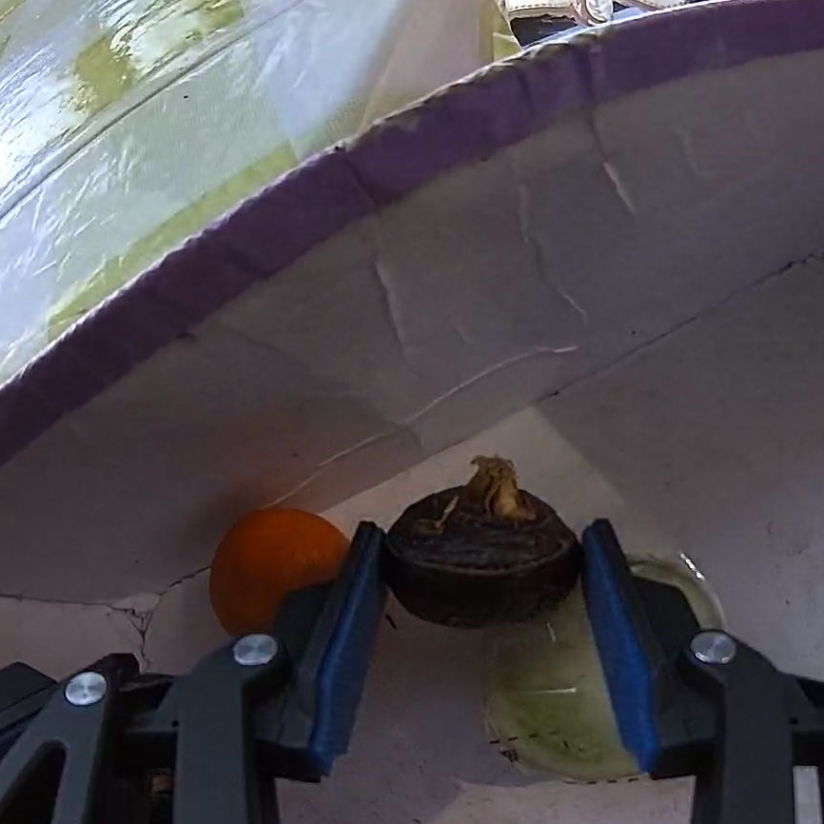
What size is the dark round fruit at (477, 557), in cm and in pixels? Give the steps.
Real size ≈ 3.9 cm
Edge pixels: (382, 557), (580, 557)
Apparent size = 580 - 382 = 198 px
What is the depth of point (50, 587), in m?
0.130
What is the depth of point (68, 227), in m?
0.095
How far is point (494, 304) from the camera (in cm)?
12.8
